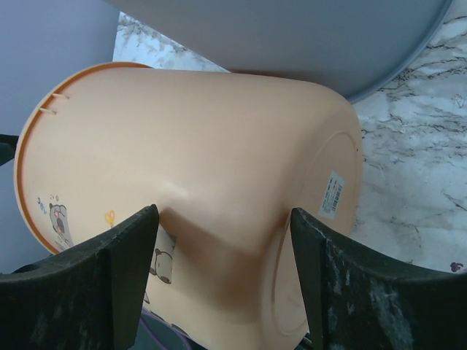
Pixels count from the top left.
To get my fingers lined up with the large container at pixel (228, 149), which way and how far do I move sideways (millimetres)? Answer in JSON. Count left as positive. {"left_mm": -2}
Forward gap along the gripper's pointing direction between gripper tips and the large container at pixel (228, 149) (millimetres)? Answer in JSON. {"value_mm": 21}
